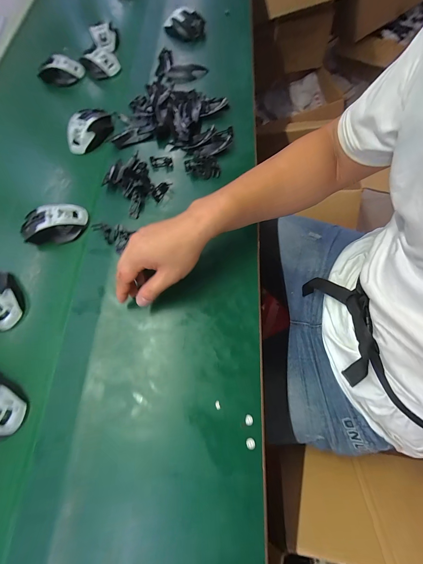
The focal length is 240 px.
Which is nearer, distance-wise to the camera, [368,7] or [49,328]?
[49,328]

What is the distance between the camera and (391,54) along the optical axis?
1237 millimetres

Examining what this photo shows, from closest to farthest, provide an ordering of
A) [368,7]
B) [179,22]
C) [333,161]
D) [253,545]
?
1. [253,545]
2. [333,161]
3. [179,22]
4. [368,7]

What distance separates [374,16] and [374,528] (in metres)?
1.805

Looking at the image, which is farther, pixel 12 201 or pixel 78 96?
pixel 12 201

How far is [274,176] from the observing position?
1.066ft

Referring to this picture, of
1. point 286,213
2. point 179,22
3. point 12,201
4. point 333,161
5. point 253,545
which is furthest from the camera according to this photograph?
point 12,201

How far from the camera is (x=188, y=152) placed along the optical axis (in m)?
0.485

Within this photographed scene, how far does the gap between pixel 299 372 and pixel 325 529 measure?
23.0cm

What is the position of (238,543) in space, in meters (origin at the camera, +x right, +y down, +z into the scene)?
(0.030, 0.294, 0.274)

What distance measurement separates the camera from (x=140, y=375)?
13.54 inches

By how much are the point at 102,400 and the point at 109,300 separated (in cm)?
14.5

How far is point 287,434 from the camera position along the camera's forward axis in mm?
460

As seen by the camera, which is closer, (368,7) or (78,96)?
(78,96)

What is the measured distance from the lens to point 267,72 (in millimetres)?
1142

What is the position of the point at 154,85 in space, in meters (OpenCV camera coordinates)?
(-0.121, -0.421, 0.522)

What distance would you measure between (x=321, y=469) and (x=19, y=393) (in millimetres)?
528

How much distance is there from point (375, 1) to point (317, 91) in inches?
13.57

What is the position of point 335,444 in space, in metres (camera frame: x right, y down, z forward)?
(0.213, 0.279, 0.420)

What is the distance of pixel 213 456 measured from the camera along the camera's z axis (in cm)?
30.7

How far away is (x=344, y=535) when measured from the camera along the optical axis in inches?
14.81

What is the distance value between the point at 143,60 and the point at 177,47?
0.445 ft

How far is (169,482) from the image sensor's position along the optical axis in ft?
0.986
